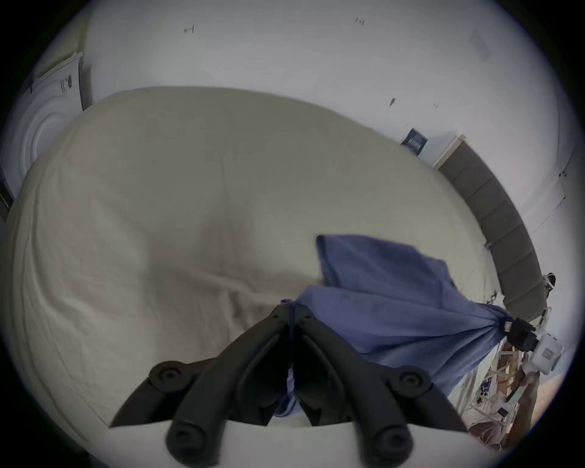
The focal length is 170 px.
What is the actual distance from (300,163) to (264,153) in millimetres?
66

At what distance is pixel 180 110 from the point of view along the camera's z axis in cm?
29.8

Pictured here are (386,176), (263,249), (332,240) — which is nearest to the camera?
(263,249)

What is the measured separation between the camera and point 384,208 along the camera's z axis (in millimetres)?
303

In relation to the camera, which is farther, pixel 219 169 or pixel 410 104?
pixel 410 104

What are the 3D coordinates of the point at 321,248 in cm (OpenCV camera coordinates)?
(3.4, 1.6, 20.3)

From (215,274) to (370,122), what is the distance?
0.960m

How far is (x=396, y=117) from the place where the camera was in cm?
67.5

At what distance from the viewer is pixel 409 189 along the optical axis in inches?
16.30

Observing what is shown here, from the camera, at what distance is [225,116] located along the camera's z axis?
1.049 feet

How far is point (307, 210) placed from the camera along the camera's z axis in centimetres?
23.1

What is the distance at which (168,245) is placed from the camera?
146 mm

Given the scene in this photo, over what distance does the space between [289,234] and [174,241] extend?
0.128 metres

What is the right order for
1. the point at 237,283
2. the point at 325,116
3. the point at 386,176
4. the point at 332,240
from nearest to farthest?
1. the point at 237,283
2. the point at 332,240
3. the point at 386,176
4. the point at 325,116

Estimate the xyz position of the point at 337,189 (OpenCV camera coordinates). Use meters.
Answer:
(0.075, -0.076, 0.280)

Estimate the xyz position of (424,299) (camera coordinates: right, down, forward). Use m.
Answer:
(0.203, 0.100, 0.205)

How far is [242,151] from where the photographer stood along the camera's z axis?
258 millimetres

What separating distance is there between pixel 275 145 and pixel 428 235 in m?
0.391

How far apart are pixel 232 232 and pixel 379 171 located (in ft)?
1.282

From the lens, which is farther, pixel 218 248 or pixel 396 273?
pixel 396 273

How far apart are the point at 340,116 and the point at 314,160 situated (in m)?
0.507

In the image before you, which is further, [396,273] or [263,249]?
[396,273]

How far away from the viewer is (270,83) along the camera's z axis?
53.7 centimetres
